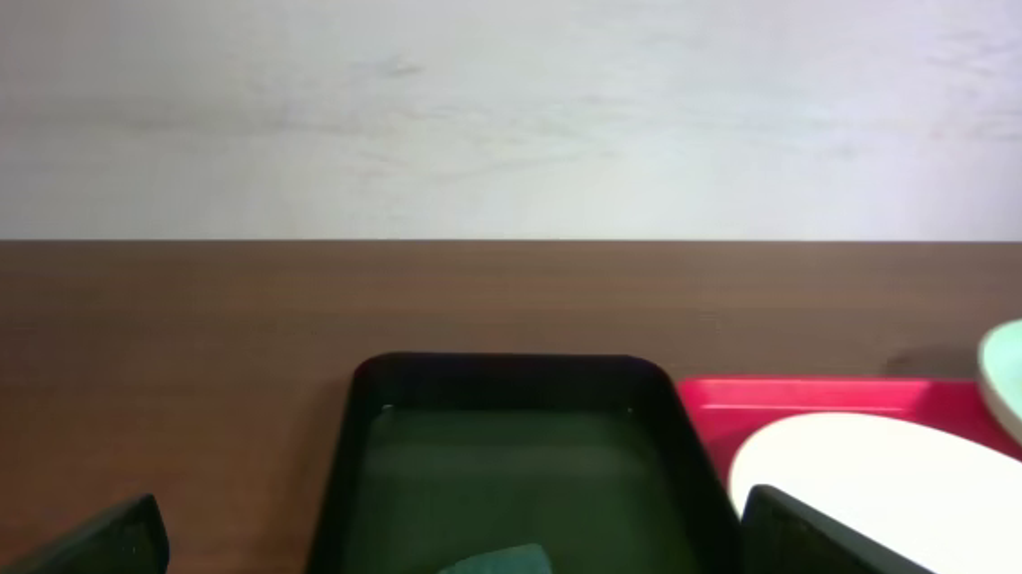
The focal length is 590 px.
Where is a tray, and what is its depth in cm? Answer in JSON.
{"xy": [504, 450], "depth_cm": 34.3}
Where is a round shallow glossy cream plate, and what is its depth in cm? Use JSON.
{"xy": [913, 484], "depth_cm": 32.1}
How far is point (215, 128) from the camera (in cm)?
56.9
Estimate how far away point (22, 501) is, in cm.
31.0
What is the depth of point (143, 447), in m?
0.347
